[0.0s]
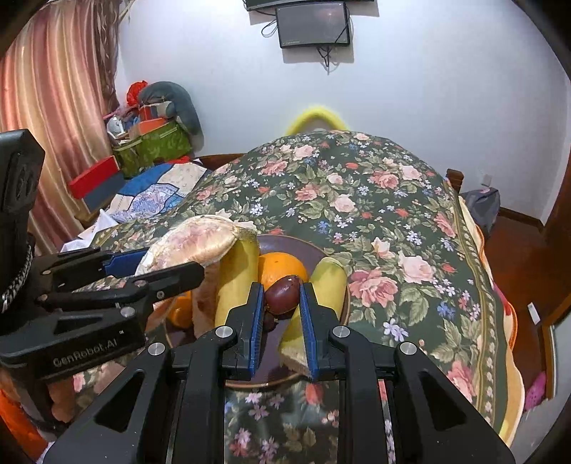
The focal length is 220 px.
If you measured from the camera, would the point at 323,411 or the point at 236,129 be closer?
I'd say the point at 323,411.
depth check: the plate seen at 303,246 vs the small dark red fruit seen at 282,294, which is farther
The plate is farther.
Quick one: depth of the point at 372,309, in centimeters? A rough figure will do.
20 cm.
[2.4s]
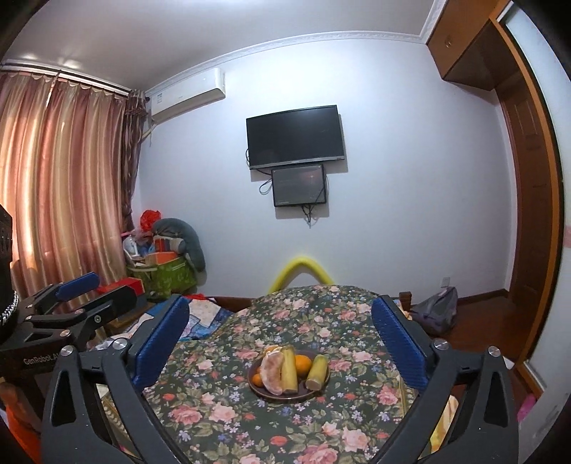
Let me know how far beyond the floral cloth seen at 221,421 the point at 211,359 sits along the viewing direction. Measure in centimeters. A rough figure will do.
My estimate is 21 cm.
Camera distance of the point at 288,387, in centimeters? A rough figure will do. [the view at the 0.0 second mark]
Looks like 15 cm.
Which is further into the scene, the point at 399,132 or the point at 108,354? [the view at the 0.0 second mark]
My answer is the point at 399,132.
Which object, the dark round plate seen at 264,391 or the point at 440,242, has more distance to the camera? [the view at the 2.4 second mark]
The more distant is the point at 440,242.
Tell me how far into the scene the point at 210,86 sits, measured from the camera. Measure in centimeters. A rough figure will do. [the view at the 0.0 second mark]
Maybe 123 cm.
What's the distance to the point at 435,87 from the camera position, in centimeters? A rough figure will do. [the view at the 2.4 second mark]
Roughly 121 cm from the viewpoint.
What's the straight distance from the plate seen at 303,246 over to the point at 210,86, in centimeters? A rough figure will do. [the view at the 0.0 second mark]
I'd say 152 cm.
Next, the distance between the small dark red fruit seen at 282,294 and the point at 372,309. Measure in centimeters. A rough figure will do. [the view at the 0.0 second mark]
~14 cm
